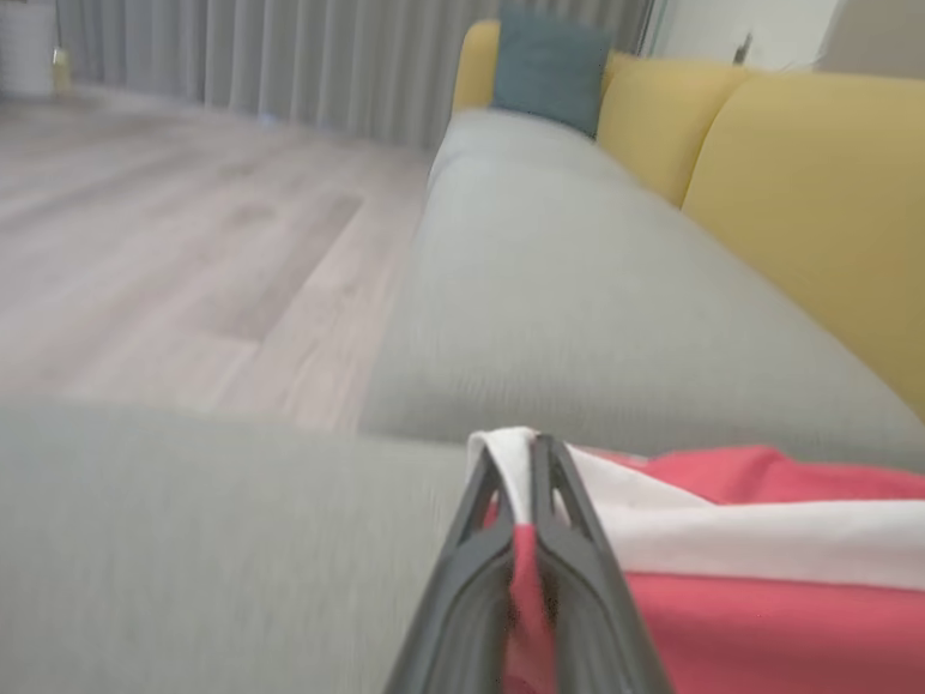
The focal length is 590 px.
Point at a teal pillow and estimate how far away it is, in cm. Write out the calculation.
Location: (551, 52)
Endpoints: (497, 54), (600, 85)
Apparent span = √((600 − 497)² + (85 − 54)²) = 108 px
Actual span ≈ 43.0 cm
Depth = focal length × actual span / apparent span = 590 × 43.0 / 108 = 234.9 cm
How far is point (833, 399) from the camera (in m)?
0.556
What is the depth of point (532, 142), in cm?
168.8
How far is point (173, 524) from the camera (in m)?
0.238
